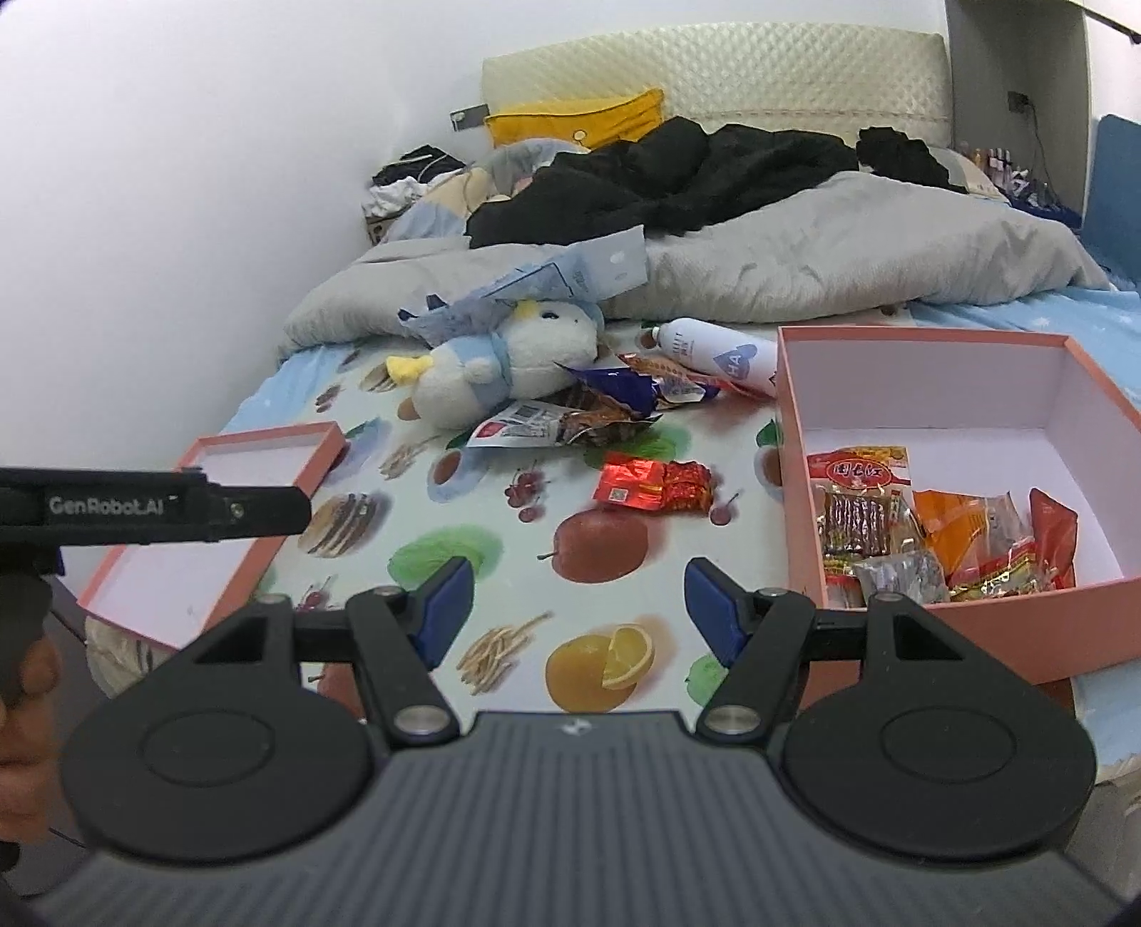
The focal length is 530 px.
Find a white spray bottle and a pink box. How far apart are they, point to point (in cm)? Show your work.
White spray bottle: pixel (721, 353), depth ≈ 57.0 cm
Pink box: pixel (926, 343), depth ≈ 41.8 cm
Difference across the image ≈ 17.1 cm
Depth difference = 57.0 − 41.8 = 15.2 cm
Distance = √(difference across the image² + depth difference²) = √(17.1² + 15.2²) = 22.9 cm
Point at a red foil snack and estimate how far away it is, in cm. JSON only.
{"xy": [653, 485], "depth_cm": 47.2}
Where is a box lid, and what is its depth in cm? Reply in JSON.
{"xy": [178, 582], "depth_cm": 47.6}
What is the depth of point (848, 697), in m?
0.056
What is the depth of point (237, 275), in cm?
123.0
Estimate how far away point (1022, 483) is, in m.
0.381
